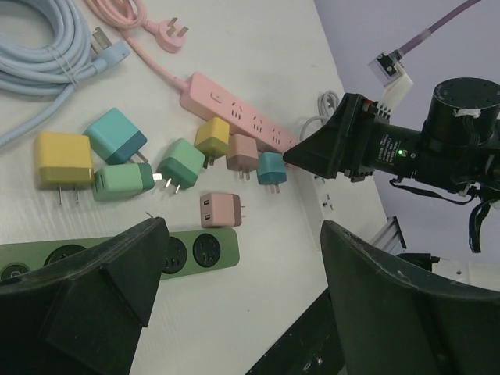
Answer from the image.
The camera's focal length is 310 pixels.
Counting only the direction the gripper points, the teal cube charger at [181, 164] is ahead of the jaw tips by 15.3 cm.
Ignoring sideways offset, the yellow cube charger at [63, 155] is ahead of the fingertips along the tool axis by 10.0 cm.
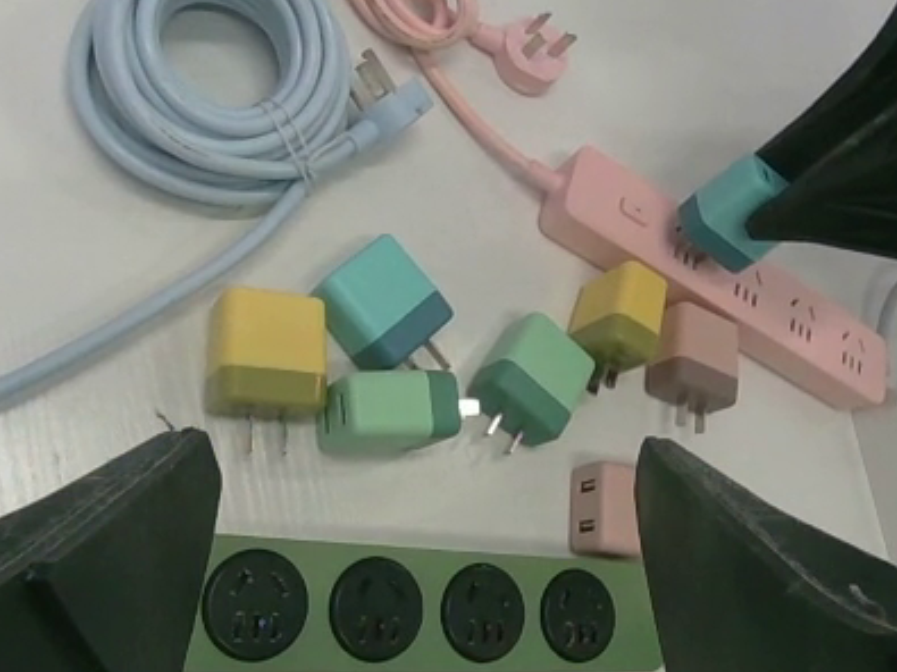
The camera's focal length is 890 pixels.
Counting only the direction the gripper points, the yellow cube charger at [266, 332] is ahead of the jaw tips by 13.0 cm.
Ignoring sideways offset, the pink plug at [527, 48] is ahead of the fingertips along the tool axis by 31.6 cm.
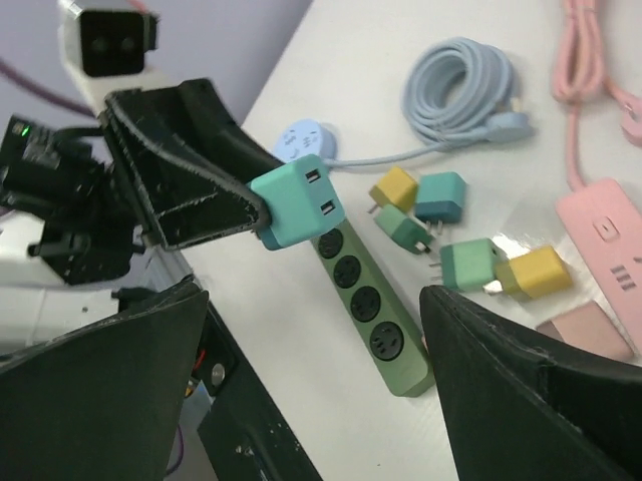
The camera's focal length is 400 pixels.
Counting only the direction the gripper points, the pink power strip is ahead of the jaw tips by 11.2 cm.
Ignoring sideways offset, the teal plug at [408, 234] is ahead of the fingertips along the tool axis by 16.3 cm.
